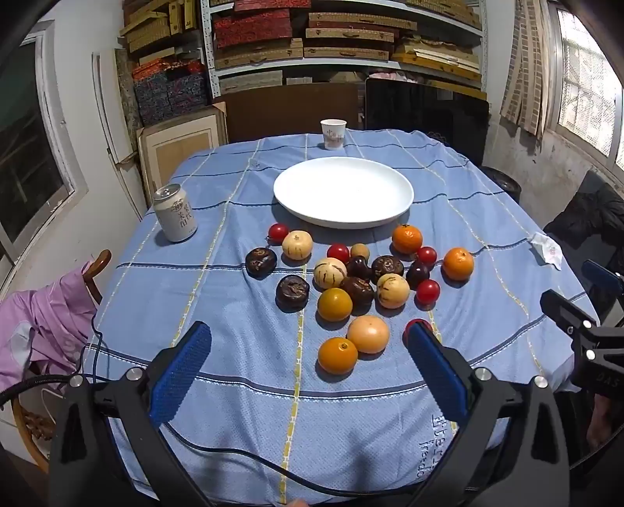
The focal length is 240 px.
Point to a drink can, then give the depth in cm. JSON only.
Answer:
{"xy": [174, 213], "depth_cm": 34.4}

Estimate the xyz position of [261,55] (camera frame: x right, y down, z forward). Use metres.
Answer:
(-0.272, -1.172, 1.013)

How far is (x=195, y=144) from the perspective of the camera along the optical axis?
1.249 metres

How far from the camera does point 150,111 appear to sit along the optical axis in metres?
1.162

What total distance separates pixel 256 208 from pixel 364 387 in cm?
35.5

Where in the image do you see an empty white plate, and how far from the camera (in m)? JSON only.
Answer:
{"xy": [343, 191], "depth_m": 0.453}

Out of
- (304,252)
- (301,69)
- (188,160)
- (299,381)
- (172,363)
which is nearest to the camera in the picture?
(172,363)

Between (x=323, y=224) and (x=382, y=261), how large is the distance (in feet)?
0.343

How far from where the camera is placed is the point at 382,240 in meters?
0.359

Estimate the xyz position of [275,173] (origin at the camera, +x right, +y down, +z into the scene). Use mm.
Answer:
(-76, -195, 536)

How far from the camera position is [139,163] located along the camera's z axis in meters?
1.293

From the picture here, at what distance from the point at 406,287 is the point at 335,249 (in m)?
0.106

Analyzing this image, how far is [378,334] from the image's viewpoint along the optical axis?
221 millimetres

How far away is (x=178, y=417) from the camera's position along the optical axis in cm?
17.6

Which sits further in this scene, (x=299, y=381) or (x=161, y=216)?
(x=161, y=216)

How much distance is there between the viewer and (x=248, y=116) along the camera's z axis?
1.252 meters

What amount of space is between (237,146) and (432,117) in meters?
1.278

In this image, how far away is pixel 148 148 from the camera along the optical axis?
1202 mm

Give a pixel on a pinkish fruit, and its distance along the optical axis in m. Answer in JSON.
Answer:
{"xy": [367, 334], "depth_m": 0.222}

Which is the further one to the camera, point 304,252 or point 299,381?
point 304,252

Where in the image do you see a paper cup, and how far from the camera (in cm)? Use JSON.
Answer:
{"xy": [332, 134], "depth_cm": 60.5}
